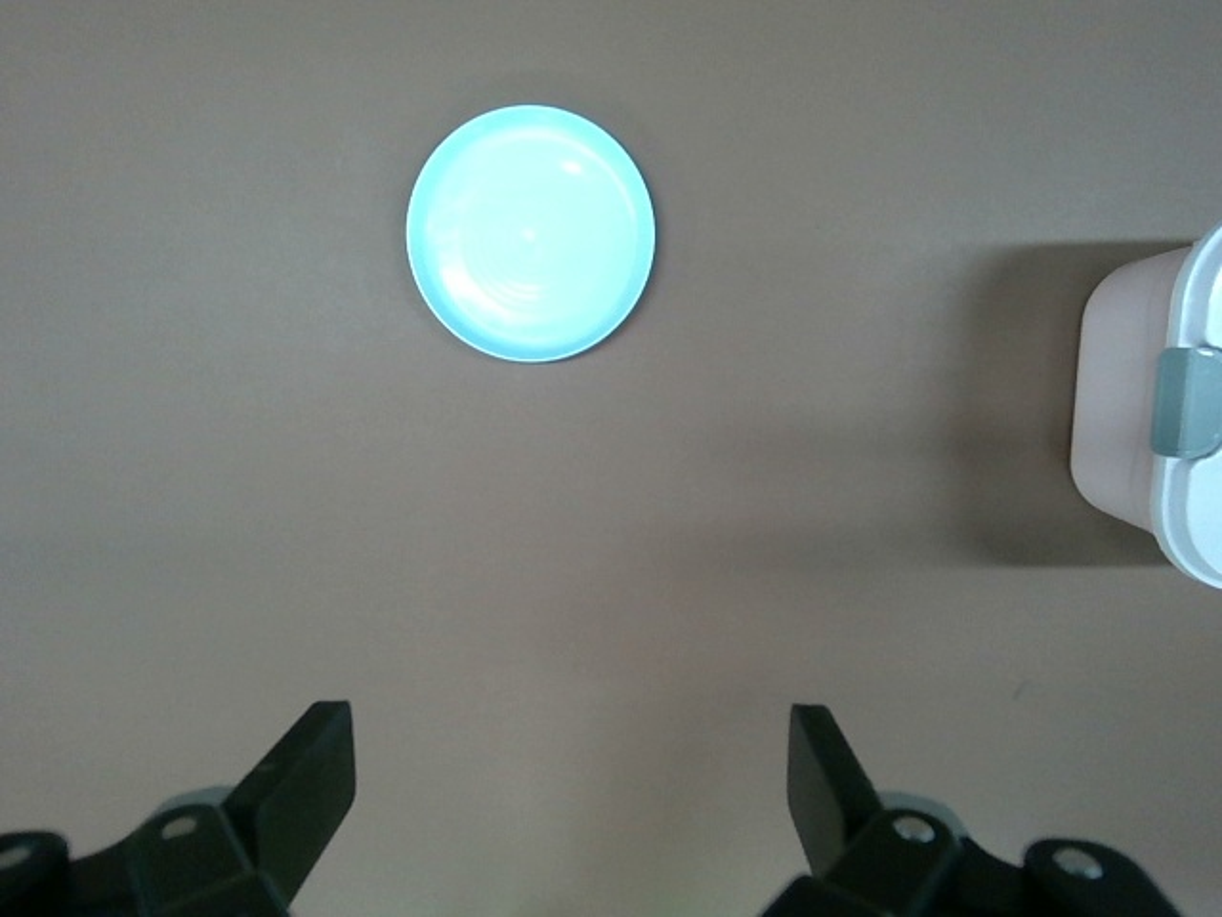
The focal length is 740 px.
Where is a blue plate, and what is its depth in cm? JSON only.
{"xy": [531, 230], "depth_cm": 56.3}
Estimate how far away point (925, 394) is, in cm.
58.5
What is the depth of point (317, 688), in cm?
62.3
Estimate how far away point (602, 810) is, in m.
0.639
